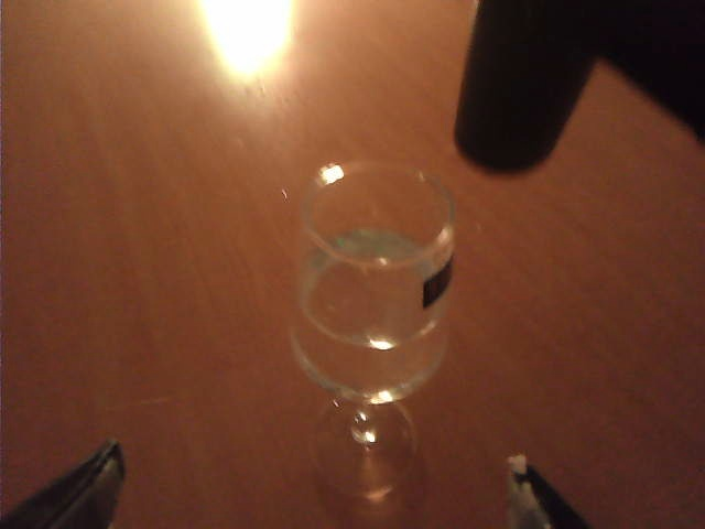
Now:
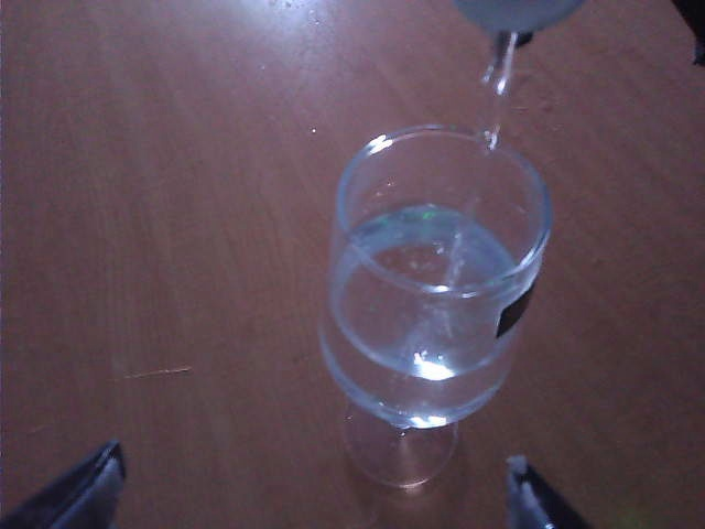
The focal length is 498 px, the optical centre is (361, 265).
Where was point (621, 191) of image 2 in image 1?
[551, 239]
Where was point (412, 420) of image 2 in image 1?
[370, 397]
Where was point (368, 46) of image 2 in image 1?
[332, 126]
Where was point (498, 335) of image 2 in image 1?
[424, 307]
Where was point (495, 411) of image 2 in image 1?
[449, 426]
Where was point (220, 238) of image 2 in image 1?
[200, 285]
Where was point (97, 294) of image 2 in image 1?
[83, 337]
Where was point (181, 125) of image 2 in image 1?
[165, 191]
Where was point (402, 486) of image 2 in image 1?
[367, 496]
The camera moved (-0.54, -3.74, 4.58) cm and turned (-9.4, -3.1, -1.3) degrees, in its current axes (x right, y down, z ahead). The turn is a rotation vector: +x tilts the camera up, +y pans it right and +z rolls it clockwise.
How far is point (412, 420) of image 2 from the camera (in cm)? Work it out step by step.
In image 1: (370, 397)
Lens distortion: small
Corrected for the turn = (370, 397) rotated by (9.4, 3.1, 1.3) degrees = (394, 313)
Parallax in y = 313 - 420 = -107 px
Pixels from centre = 313 - 265 = 48 px
Depth = (focal length · move down - pixels from centre · move ahead) / parallax = (498 · (-3.74) - 48 · 4.58) / (-107) = (-1862.52 - 219.84) / (-107) = -2082.36 / (-107) = 19.5 cm
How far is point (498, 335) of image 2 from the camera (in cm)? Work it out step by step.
In image 1: (424, 307)
Lens distortion: small
Corrected for the turn = (424, 307) rotated by (9.4, 3.1, 1.3) degrees = (452, 227)
Parallax in y = 227 - 335 = -108 px
Pixels from centre = 227 - 265 = -38 px
Depth = (focal length · move down - pixels from centre · move ahead) / parallax = (498 · (-3.74) - (-38) · 4.58) / (-108) = (-1862.52 - (-174.04)) / (-108) = -1688.48 / (-108) = 15.6 cm
